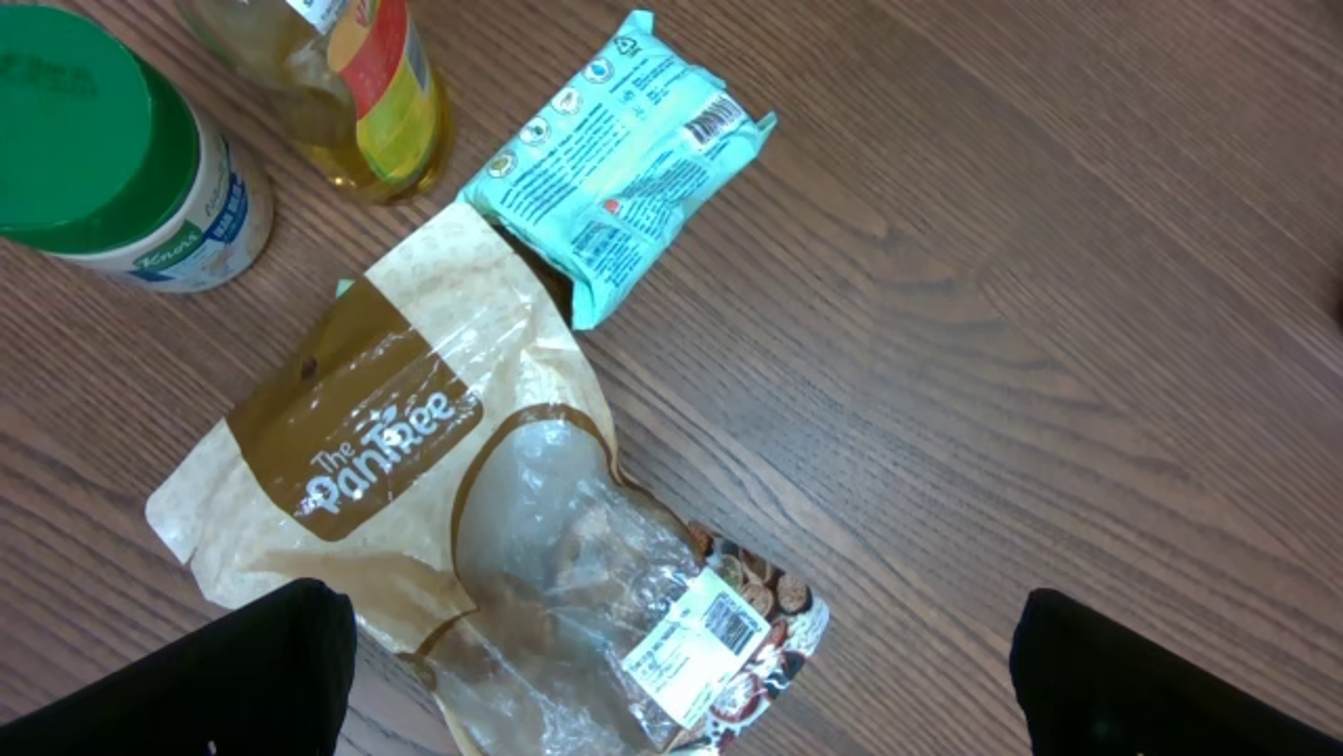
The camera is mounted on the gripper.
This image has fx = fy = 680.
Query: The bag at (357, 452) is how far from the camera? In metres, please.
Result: From the lens, the bag at (357, 452) is about 0.225 metres away.
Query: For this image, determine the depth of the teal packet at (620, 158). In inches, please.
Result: The estimated depth of the teal packet at (620, 158) from the camera is 10.8 inches.
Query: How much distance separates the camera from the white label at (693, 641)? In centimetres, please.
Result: From the lens, the white label at (693, 641) is about 25.3 centimetres away.
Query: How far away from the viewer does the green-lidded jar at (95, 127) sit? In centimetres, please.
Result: From where the picture was taken, the green-lidded jar at (95, 127) is about 18.9 centimetres away.
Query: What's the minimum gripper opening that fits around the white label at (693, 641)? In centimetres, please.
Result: To grasp the white label at (693, 641), the gripper must open about 4.9 centimetres.
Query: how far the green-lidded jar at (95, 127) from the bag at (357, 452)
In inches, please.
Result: The 3D distance between the green-lidded jar at (95, 127) and the bag at (357, 452) comes to 4.6 inches.
